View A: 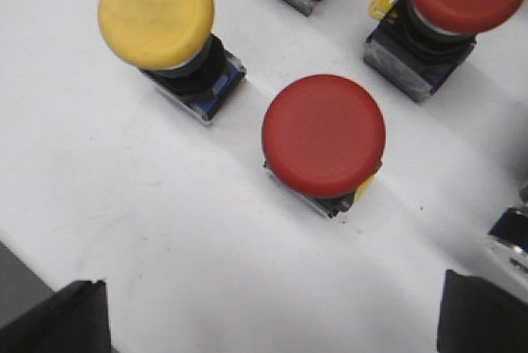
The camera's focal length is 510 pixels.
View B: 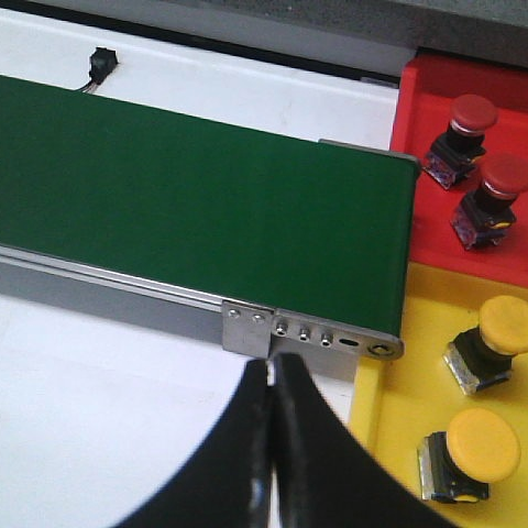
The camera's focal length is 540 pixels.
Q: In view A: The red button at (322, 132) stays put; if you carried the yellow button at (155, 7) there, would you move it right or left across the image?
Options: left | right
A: right
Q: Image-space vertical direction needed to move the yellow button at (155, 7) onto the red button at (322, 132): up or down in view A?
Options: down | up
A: down
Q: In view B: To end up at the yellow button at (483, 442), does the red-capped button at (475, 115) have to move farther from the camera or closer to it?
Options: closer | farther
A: closer
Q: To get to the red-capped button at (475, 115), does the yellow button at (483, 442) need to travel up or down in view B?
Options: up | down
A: up
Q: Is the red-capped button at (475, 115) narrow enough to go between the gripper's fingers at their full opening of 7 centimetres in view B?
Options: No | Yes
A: Yes
